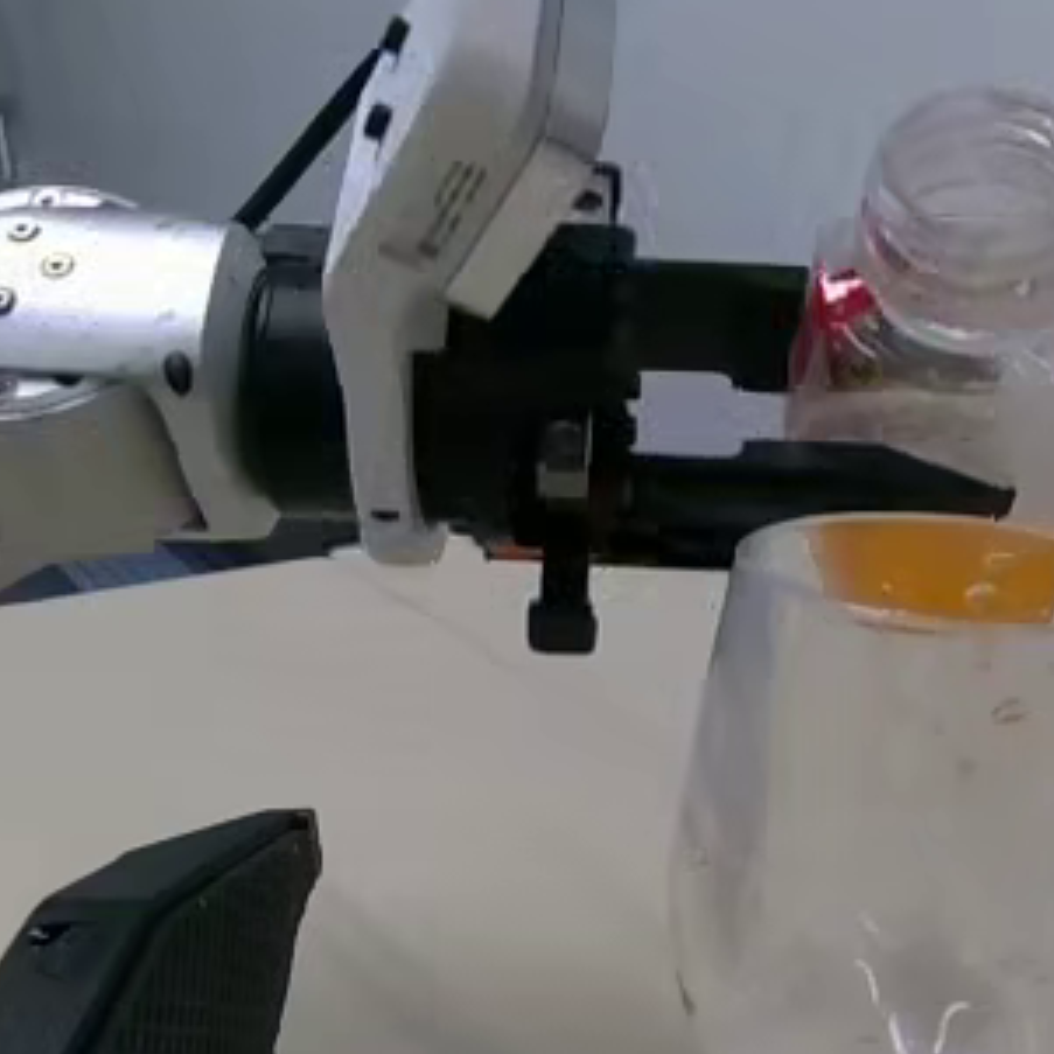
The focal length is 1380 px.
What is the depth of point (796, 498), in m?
0.252
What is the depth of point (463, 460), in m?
0.252
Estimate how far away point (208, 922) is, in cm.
8.1
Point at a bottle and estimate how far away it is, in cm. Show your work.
Pixel: (975, 337)
Opposite edges: (938, 459), (1047, 104)
Span in the image = sqrt((1047 - 938)^2 + (459 - 104)^2) = 371 px
Actual span ≈ 6.4 cm
Depth = focal length * actual span / span in the image = 1380 * 6.4 / 371 = 23.8 cm
